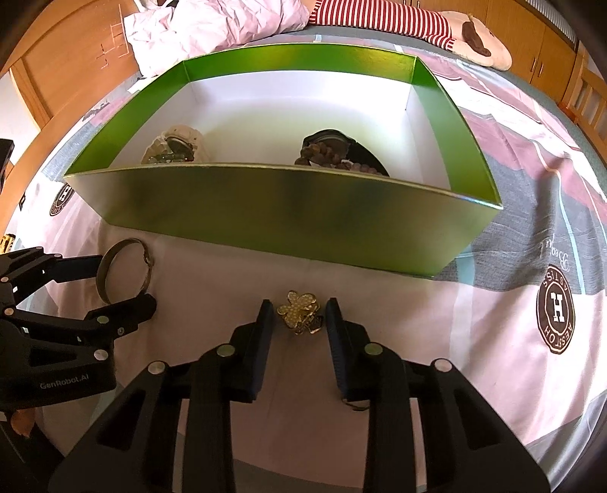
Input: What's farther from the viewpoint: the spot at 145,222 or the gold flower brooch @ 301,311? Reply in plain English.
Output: Out of the spot at 145,222 and the gold flower brooch @ 301,311, the one further from the camera is the spot at 145,222.
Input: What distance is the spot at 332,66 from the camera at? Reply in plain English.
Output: Looking through the camera, the spot at 332,66 is about 18.8 cm away.
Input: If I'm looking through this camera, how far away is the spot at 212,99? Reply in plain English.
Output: From where the picture was taken, the spot at 212,99 is about 24.4 cm away.
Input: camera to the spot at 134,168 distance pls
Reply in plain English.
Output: From the lens, the spot at 134,168 is about 8.8 cm away.
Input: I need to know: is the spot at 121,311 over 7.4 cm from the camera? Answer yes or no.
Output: Yes
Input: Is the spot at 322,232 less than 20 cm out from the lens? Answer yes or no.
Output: Yes
